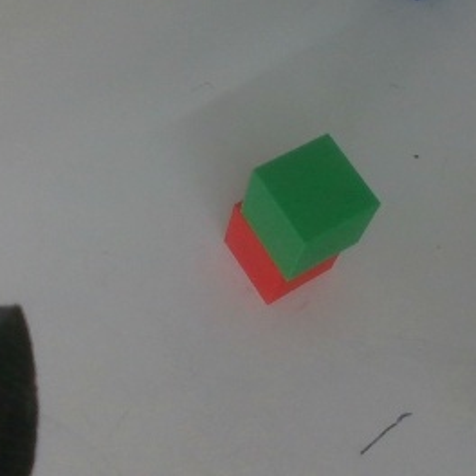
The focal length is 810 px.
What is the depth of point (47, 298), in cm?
48.4
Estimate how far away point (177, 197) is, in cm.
53.1
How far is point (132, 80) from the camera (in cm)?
57.7
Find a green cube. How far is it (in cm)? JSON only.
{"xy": [309, 199], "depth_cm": 42.9}
